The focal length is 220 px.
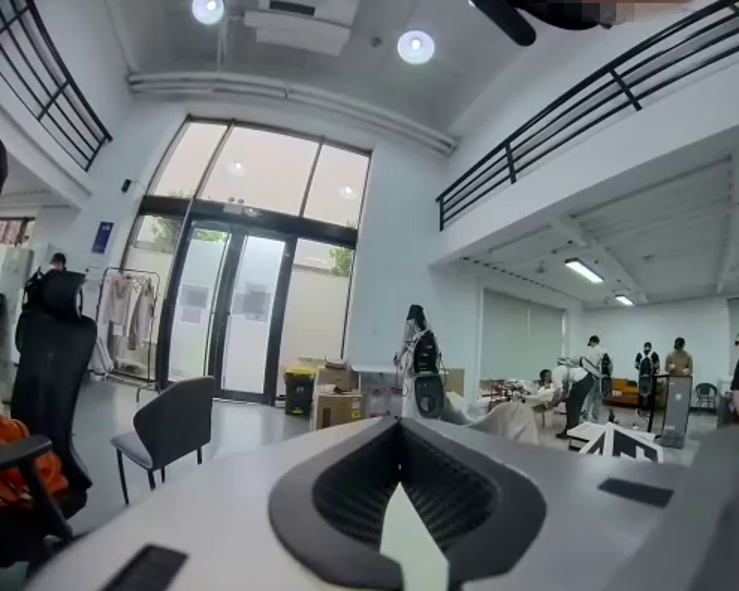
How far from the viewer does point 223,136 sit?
330.1 centimetres

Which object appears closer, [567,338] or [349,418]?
[349,418]

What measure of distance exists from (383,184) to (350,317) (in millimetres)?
2360

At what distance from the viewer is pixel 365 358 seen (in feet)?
10.437

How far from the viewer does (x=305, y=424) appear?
2.507 meters

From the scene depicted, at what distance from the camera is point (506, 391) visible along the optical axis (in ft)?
12.317

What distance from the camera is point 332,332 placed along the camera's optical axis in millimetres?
3378

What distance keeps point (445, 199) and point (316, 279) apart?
267.4cm

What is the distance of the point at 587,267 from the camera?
2424 mm

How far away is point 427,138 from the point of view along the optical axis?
3.795m

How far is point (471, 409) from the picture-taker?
134.88 inches

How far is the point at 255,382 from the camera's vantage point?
2.955 meters

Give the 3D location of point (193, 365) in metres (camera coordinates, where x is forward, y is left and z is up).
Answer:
(2.719, 2.476, -0.936)

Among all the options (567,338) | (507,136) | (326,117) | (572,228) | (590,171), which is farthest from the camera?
(567,338)

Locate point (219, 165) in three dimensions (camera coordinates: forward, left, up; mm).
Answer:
(3252, 2554, 2186)

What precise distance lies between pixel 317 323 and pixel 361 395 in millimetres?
1380

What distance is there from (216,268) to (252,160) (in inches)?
76.31

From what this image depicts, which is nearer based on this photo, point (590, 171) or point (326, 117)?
point (590, 171)

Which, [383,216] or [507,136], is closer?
[507,136]

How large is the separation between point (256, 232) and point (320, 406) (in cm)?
265.0

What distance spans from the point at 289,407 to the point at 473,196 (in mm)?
4139

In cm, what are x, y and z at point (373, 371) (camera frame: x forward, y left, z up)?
(259.2, -3.4, -90.3)

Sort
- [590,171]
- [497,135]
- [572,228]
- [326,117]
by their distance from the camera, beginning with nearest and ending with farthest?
[590,171], [572,228], [497,135], [326,117]
